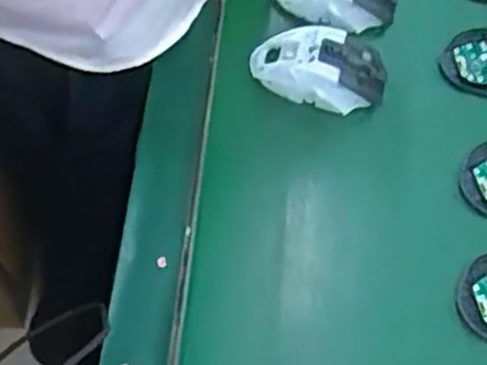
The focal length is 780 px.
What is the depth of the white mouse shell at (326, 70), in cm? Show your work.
Edge pixels: (253, 51), (385, 87)
Actual span ≈ 11.9 cm
Apparent span = sqrt((385 - 253)^2 + (87 - 51)^2) = 137 px
Distance = focal length * actual span / apparent span = 780 * 11.9 / 137 = 67.8 cm
